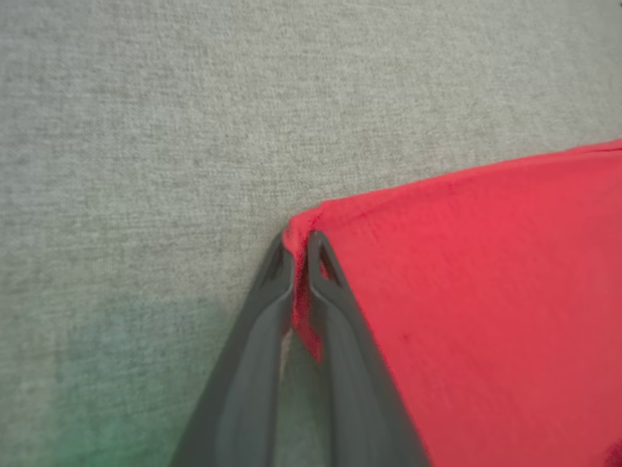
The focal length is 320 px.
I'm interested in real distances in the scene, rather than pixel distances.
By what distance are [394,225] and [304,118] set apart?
0.045m

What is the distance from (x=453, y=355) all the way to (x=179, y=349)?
0.268ft

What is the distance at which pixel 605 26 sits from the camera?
182mm

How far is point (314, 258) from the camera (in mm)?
85

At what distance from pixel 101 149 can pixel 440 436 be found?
125 millimetres

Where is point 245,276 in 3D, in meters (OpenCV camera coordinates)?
(-0.017, 0.012, 0.084)

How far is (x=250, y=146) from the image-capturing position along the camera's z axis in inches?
3.59

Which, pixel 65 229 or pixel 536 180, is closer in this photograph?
pixel 65 229

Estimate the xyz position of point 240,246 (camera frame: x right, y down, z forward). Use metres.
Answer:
(-0.019, 0.003, 0.085)

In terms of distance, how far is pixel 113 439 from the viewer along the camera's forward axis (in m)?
0.068

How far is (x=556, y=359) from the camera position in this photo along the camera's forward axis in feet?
0.377

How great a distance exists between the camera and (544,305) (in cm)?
11.8

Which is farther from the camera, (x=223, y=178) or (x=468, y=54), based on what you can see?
(x=468, y=54)

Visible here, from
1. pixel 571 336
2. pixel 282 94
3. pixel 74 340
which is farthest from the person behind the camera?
pixel 571 336

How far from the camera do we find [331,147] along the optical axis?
0.100m

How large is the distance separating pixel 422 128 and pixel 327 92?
37 mm

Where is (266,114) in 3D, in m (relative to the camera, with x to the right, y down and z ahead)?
(-0.014, -0.036, 0.095)

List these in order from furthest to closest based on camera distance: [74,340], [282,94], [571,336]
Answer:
[571,336]
[282,94]
[74,340]

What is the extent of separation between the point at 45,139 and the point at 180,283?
5.1 centimetres

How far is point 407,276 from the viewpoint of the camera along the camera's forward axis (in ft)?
0.337

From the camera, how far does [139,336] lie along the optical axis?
73mm

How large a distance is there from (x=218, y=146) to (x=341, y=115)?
0.042 m
